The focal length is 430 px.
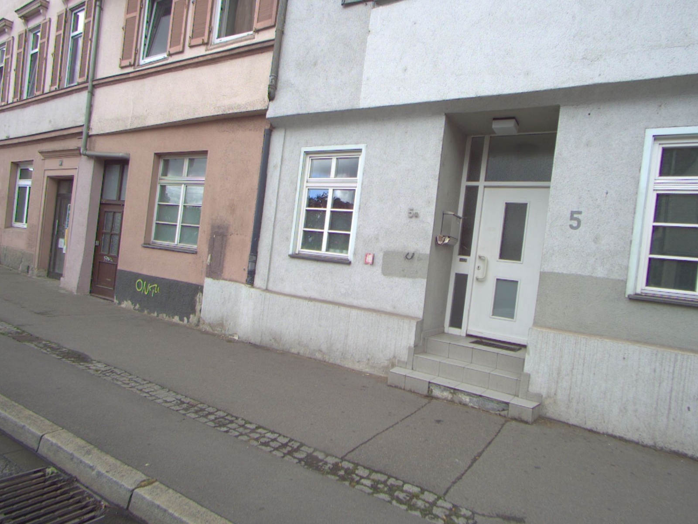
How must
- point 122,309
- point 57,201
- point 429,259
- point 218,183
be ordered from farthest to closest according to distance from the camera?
point 57,201, point 122,309, point 218,183, point 429,259

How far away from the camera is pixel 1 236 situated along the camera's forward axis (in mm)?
12759

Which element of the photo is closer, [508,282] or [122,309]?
[508,282]

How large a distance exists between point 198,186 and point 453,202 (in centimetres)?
488

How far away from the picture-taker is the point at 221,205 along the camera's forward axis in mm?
7702

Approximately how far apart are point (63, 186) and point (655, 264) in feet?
42.7

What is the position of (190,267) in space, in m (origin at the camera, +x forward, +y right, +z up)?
(7.98, -2.92, -0.10)

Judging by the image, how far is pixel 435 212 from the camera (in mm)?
5600

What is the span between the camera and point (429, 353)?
557 cm

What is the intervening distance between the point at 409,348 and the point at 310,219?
2778 mm

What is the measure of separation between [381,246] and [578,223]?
2.46 meters

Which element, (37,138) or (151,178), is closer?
(151,178)

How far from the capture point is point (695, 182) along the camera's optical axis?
425 centimetres

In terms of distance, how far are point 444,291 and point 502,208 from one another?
1.38 metres

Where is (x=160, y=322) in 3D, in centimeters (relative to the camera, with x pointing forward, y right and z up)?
(802, -350, -108)

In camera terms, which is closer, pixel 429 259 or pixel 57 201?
pixel 429 259

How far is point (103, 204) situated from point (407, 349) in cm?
818

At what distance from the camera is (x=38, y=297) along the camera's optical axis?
29.0ft

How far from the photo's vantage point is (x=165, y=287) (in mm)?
8319

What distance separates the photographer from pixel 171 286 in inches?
323

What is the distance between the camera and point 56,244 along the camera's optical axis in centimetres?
1129

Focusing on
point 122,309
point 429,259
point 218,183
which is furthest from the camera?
point 122,309

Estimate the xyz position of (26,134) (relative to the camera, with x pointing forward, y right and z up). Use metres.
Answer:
(12.21, -8.98, 3.40)
